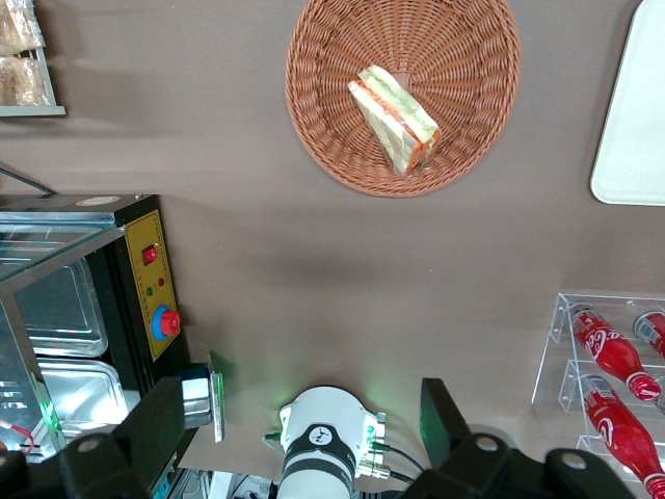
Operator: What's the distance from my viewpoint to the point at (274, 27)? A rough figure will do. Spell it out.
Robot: fifty-five centimetres
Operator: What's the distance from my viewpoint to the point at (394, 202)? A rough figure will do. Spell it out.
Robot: sixty-two centimetres
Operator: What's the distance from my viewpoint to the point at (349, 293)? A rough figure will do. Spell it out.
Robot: sixty-eight centimetres
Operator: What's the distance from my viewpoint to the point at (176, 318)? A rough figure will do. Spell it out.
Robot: sixty-seven centimetres
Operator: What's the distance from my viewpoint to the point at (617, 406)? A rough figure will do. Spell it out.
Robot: fifty-three centimetres
